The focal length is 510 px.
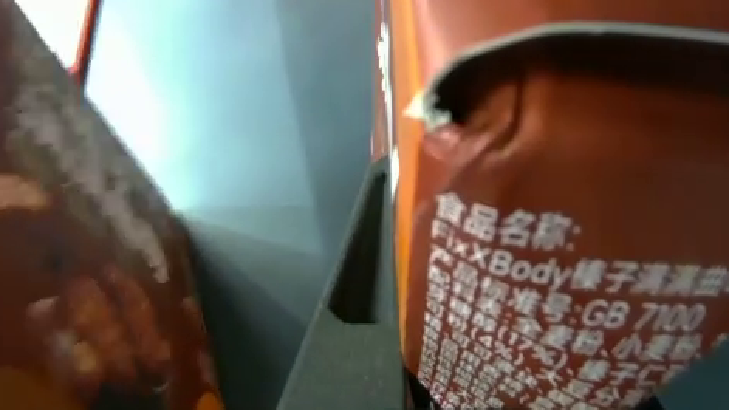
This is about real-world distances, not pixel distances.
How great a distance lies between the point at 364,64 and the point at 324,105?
3.9 centimetres

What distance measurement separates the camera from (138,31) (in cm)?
34.2

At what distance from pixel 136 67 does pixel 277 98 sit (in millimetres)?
100

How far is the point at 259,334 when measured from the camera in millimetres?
213

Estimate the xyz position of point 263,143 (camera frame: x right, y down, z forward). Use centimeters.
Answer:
(-5.3, -3.3, 27.2)

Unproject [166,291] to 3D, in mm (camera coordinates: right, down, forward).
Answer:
(-68, 30, 181)

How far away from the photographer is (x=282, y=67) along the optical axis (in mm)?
305

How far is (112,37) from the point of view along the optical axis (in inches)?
13.49

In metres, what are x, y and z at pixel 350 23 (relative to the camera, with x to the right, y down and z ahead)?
(-0.009, -0.115, 0.320)

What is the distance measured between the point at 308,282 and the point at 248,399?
5.1cm

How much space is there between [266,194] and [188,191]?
41mm

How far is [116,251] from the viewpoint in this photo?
151 millimetres

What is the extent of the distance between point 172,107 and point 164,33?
7.3cm

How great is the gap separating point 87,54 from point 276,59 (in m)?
0.13

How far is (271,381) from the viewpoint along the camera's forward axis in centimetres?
20.2

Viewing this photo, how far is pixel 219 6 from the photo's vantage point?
1.143 ft

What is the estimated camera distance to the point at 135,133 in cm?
28.8

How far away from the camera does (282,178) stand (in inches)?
10.10
